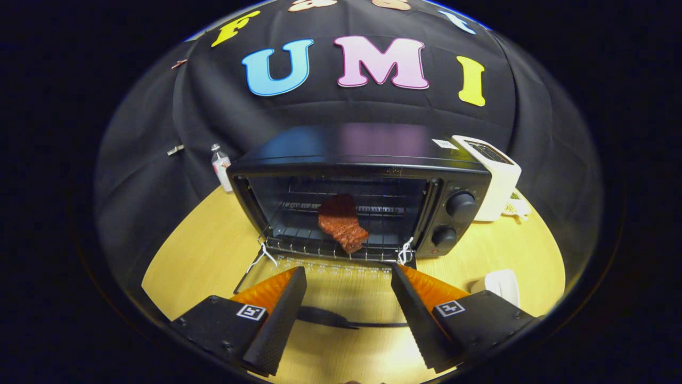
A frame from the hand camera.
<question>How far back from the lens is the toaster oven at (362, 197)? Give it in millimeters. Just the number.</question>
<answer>344</answer>
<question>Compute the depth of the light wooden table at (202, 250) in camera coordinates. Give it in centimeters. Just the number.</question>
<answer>28.8</answer>
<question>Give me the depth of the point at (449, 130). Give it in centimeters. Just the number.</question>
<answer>58.7</answer>
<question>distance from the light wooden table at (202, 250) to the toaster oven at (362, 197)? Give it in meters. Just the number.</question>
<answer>0.400</answer>
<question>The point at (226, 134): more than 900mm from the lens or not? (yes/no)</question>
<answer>No</answer>
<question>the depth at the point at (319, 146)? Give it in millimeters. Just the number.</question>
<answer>204</answer>
